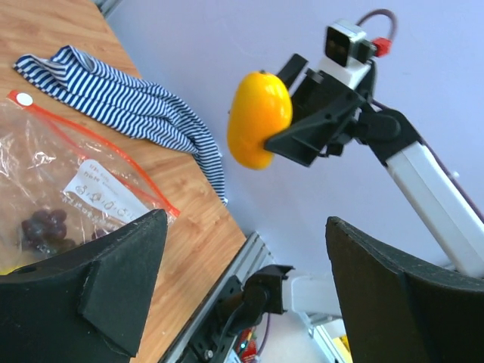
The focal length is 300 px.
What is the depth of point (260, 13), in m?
0.68
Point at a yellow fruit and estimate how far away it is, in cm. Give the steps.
Pixel: (261, 111)
Endpoints: (247, 167), (271, 74)
Apparent span = √((271 − 247)² + (167 − 74)²) = 96 px
True span ≈ 10.3 cm
Depth = focal length × true span ÷ apparent span = 300 × 10.3 ÷ 96 = 32.2 cm
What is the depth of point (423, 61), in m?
0.60
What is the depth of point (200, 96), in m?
0.77
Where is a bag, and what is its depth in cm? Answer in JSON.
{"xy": [71, 188], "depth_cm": 33.4}
